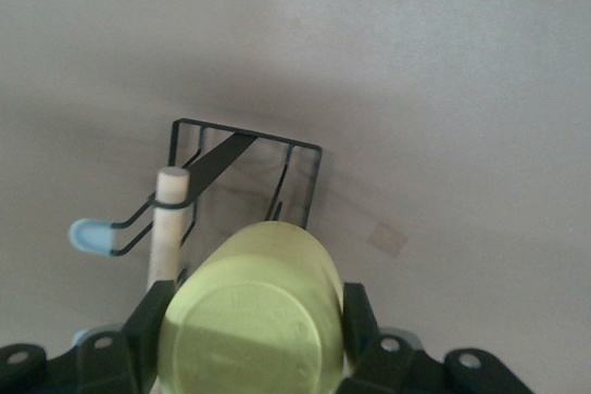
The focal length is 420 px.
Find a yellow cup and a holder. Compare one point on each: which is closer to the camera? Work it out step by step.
Yellow cup: at (254, 316), depth ≈ 12.4 cm
Holder: at (224, 160), depth ≈ 27.8 cm
Compare the depths: 12.4 < 27.8
Answer: yellow cup
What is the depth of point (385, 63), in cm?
33.7
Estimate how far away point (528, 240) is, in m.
0.352
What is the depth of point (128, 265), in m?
0.411
